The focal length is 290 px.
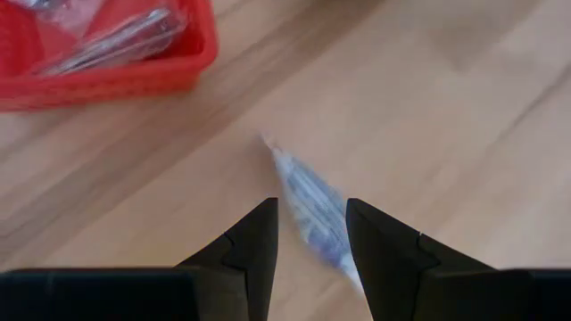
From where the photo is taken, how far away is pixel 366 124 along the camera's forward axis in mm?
162

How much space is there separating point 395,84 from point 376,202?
69mm

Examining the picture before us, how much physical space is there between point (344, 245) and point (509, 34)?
17.4 centimetres

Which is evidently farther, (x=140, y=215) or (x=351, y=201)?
(x=140, y=215)

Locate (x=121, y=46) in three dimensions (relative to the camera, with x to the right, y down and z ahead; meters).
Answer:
(-0.075, -0.052, 0.129)

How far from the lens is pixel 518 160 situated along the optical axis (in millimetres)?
180

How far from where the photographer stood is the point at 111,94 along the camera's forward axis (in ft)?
0.433

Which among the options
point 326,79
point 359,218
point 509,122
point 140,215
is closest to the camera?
point 359,218

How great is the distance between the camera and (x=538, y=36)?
0.189m

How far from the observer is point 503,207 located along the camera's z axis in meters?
0.176

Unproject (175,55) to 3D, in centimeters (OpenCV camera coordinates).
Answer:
(-5.5, -5.2, 14.0)

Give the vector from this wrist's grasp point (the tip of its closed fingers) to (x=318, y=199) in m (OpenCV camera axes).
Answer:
(0.006, -0.001, 0.040)

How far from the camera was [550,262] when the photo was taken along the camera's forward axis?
7.06 inches

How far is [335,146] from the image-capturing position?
0.157 m

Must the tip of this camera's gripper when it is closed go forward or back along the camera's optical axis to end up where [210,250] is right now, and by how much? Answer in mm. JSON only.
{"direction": "back", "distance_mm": 42}

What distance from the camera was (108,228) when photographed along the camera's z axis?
0.133m

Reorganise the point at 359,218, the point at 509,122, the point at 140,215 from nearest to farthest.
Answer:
the point at 359,218 → the point at 140,215 → the point at 509,122

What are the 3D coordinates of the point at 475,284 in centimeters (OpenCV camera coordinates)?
(2.8, 1.8, 4.3)

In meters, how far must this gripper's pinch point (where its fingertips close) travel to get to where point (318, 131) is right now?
0.059

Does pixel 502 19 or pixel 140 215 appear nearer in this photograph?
pixel 140 215

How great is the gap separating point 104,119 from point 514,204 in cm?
23.5

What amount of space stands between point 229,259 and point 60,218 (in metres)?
0.112

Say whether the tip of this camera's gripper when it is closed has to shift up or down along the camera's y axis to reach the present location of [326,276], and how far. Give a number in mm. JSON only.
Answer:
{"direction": "down", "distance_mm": 40}

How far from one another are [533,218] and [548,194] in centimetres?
2.0

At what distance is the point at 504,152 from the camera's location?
0.178 metres

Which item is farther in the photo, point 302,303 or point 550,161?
point 550,161

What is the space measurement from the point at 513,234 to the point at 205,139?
0.191 meters
